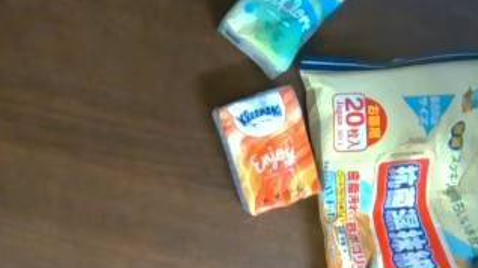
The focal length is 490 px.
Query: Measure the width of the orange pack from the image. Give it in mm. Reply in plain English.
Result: A grasp on the orange pack requires a jaw opening of about 52mm.
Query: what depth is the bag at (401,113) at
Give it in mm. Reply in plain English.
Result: From the viewpoint of this photo, the bag at (401,113) is 319mm away.
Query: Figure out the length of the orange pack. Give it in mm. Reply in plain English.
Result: The true length of the orange pack, not its pixel size, is 74mm.
